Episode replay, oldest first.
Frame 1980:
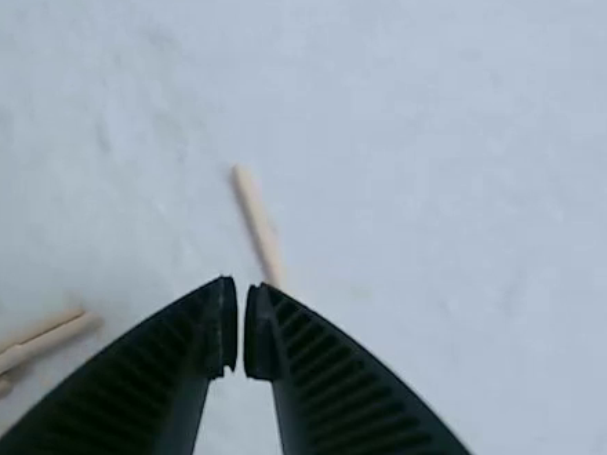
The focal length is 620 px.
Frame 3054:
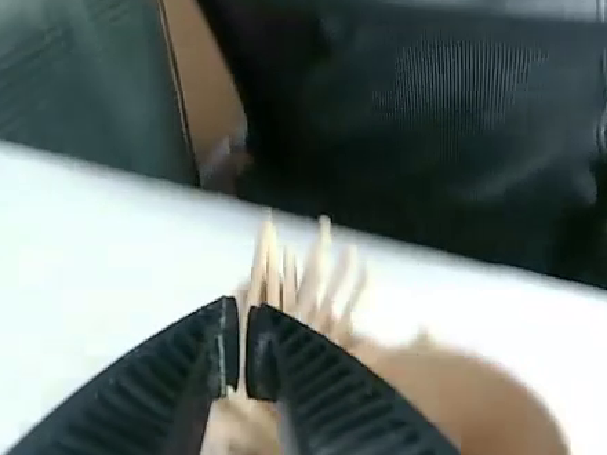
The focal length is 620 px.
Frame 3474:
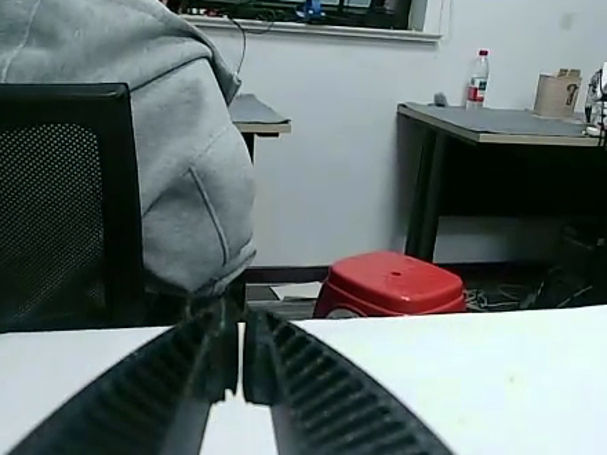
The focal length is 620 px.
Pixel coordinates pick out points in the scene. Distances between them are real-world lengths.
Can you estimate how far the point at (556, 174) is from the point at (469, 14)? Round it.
Approximately 44cm.
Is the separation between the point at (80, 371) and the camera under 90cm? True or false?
True.
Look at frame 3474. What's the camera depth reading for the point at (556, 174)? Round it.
Approximately 157cm.
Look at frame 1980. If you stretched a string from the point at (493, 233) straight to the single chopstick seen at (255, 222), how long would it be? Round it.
Approximately 8cm.
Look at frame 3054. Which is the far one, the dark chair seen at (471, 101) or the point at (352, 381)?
The dark chair seen at (471, 101).
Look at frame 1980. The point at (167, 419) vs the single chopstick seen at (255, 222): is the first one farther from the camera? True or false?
False.
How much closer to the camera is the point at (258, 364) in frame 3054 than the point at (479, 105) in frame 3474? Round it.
148cm.
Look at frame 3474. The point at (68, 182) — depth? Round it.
Approximately 48cm.
